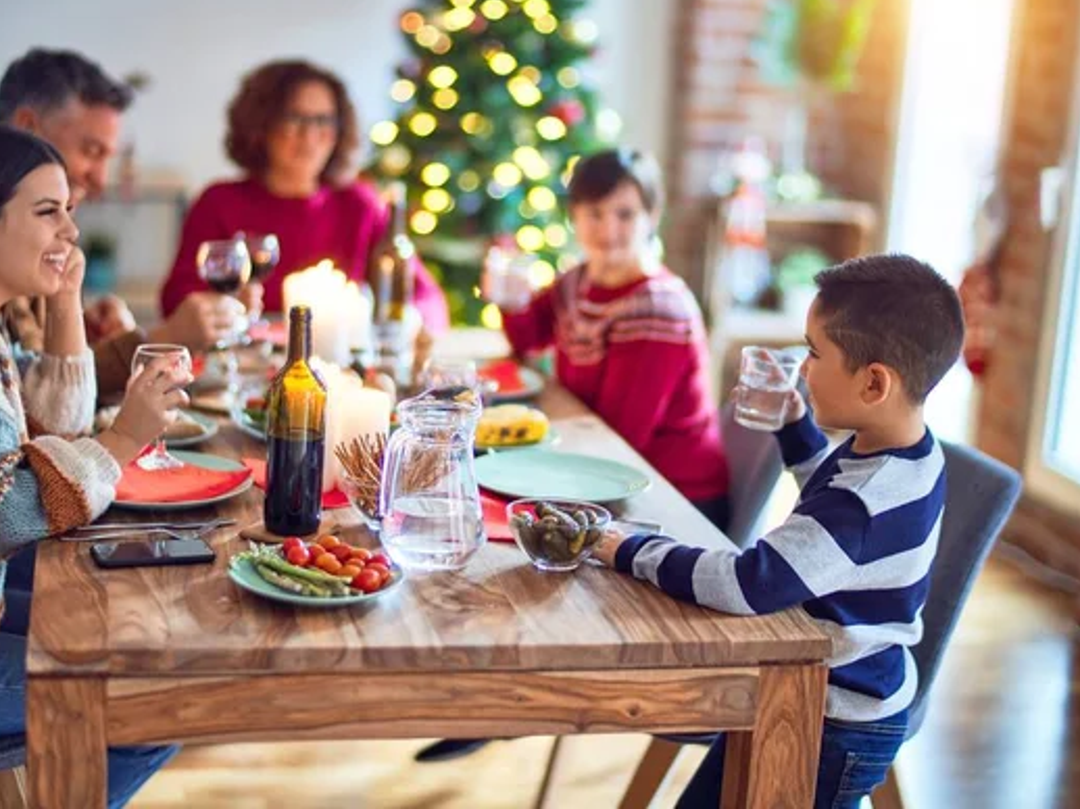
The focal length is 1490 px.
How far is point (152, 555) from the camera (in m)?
1.72
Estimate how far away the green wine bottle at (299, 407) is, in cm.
182.4
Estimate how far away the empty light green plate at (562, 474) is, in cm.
213.7
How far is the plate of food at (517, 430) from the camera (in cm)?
235.0
